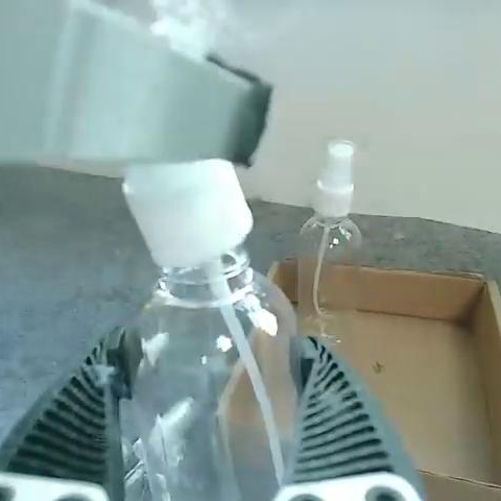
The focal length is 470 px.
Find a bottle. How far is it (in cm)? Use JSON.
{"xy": [215, 326], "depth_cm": 9.6}
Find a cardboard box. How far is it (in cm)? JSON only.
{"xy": [433, 354], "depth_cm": 32.3}
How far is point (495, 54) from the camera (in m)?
0.367
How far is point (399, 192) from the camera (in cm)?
46.2
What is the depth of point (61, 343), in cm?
36.8
